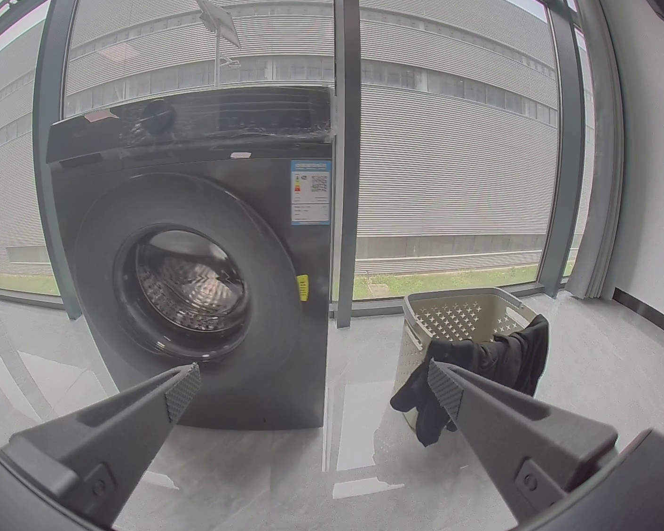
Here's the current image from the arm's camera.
**Question:** quick check: the clothes near 478,363 or the surface at 234,60 closer to cam? Tell me briefly.
**Answer:** Going with the clothes near 478,363.

**Question:** How far is the surface at 234,60 away from the surface at 381,330? Tell me briefly.
**Answer:** About 136.1 centimeters apart.

**Question:** What's the distance between the basket near 461,317 and the grey front-loading washing machine near 205,259? Tell me briefly.
**Answer:** Around 77.7 centimeters, point to point.

**Question:** How far into the scene is the grey front-loading washing machine near 205,259, counting from the camera? Tell me briefly.
**Answer:** The camera is 44.8 centimeters from the grey front-loading washing machine near 205,259.

**Question:** Is the surface at 123,251 nearer to the camera than the basket near 461,317, or the other way round? Tell me briefly.
**Answer:** The surface at 123,251 is nearer the lens.

